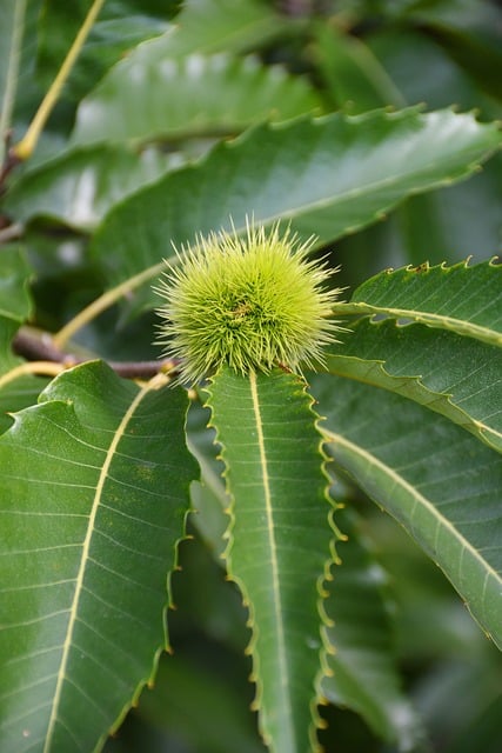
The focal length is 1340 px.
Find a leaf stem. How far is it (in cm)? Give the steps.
Position in the image: (104, 304)
Edge pixels: (53, 341), (164, 261)
Apparent size = √((164 − 53)² + (341 − 261)²) = 137 px
Real size ≈ 4.4 cm
Depth = focal length × real size ÷ apparent size = 1340 × 4.4 ÷ 137 = 43.0 cm
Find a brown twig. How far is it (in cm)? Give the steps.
Position in the image: (52, 353)
Edge pixels: (13, 342), (173, 370)
Apparent size = √((173 − 13)² + (370 − 342)²) = 162 px
Real size ≈ 5.1 cm
Depth = focal length × real size ÷ apparent size = 1340 × 5.1 ÷ 162 = 42.2 cm
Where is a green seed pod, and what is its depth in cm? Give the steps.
Position in the image: (245, 305)
Edge pixels: (160, 314), (339, 291)
Apparent size = √((339 − 160)² + (314 − 291)²) = 180 px
Real size ≈ 4.8 cm
Depth = focal length × real size ÷ apparent size = 1340 × 4.8 ÷ 180 = 35.7 cm
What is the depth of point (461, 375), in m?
0.352
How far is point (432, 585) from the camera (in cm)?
64.8
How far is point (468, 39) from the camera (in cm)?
56.8
